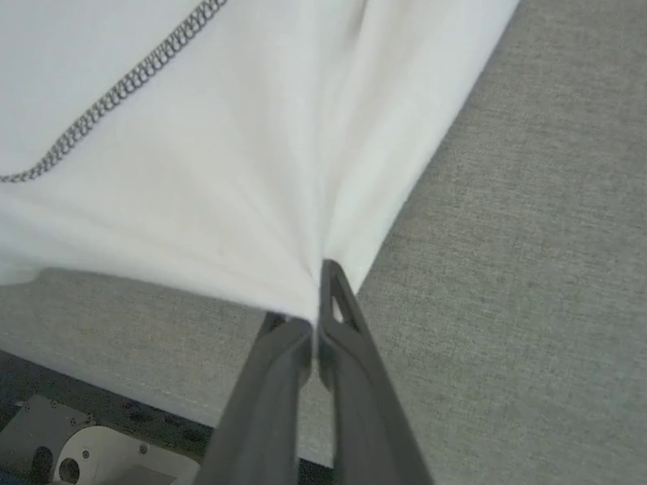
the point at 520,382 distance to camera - 11.9 centimetres
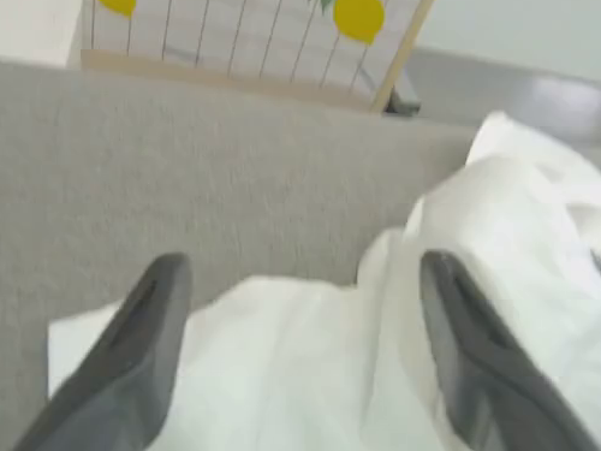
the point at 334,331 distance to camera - 24.9 centimetres
